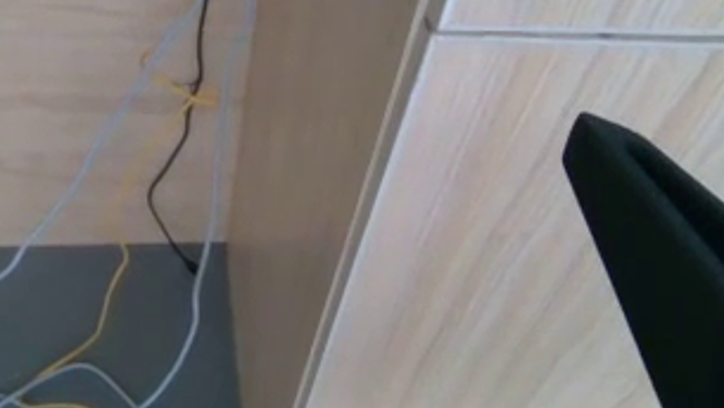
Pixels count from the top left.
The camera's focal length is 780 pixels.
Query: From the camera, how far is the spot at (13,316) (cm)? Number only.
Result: 112
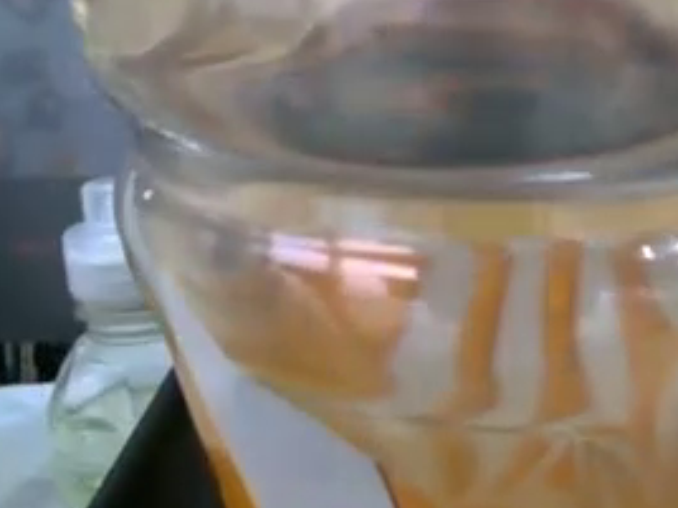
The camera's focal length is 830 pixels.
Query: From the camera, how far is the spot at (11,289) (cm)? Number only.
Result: 53
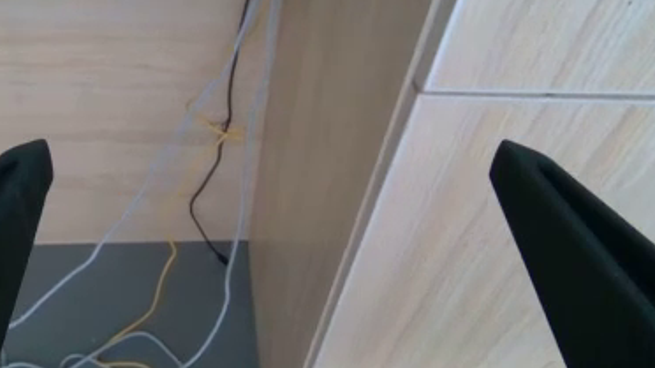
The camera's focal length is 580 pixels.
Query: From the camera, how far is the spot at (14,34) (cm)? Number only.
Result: 84
